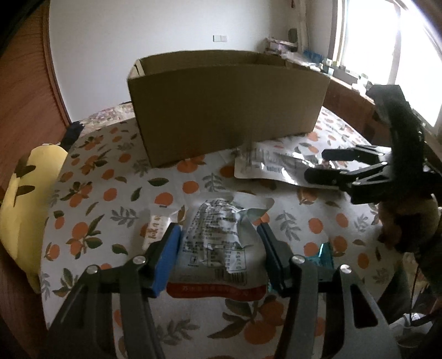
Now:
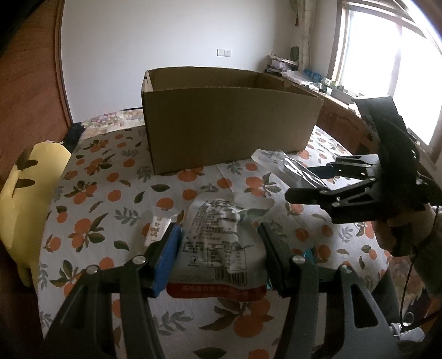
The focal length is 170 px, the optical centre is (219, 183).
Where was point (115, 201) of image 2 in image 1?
[111, 200]
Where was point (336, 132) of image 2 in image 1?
[341, 113]
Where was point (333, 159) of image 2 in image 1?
[343, 141]
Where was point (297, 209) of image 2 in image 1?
[309, 197]
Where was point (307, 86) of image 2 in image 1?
[308, 67]
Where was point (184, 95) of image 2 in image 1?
[175, 77]
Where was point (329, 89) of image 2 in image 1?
[331, 69]
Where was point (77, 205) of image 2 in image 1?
[73, 208]
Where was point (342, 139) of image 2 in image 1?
[349, 120]
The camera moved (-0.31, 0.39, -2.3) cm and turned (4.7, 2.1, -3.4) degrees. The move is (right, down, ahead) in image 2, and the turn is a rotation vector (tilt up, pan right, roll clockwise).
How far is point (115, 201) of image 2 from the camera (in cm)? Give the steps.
Match in image 1: (111, 200)
Lens distortion: too large to triangulate
Depth ~ 19.4 cm
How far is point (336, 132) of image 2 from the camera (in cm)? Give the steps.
Match in image 1: (341, 113)
Lens distortion: too large to triangulate
Depth ~ 120.8 cm
